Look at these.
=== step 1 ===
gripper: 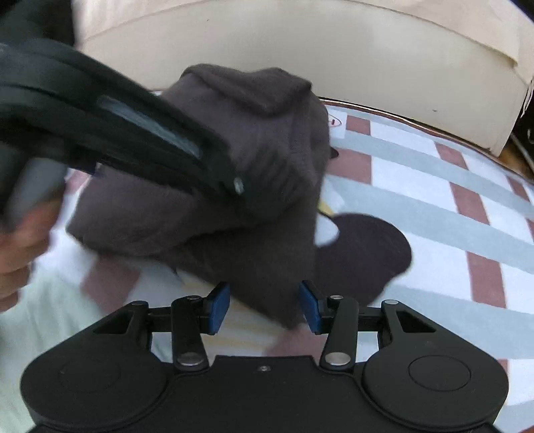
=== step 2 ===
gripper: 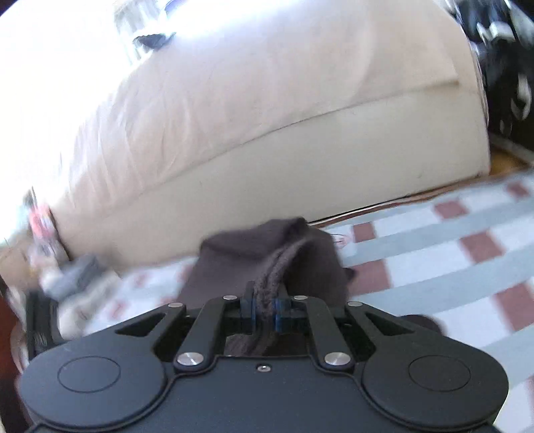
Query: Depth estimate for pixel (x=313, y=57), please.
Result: 15.7 in
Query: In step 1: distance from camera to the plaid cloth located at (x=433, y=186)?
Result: 11.3 in
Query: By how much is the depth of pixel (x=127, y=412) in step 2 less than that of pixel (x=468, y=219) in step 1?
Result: 8.3 in
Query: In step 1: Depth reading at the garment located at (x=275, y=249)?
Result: 7.7 in
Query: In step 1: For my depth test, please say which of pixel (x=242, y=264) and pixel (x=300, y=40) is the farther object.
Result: Pixel (x=300, y=40)
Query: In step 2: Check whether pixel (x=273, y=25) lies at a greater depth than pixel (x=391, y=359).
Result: Yes
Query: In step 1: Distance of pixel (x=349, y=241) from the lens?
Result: 9.4 in
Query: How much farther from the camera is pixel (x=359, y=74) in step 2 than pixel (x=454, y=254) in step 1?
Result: 6.8 in
